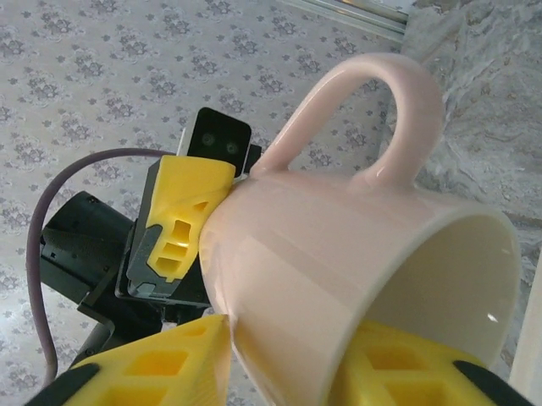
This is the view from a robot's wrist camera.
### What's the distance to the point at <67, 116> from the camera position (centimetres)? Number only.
58.1

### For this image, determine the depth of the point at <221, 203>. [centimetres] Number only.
13.1

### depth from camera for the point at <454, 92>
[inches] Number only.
17.6

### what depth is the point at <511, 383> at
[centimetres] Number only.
28.0

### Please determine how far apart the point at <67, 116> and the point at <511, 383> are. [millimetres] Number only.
714

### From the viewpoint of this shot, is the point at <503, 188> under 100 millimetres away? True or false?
False

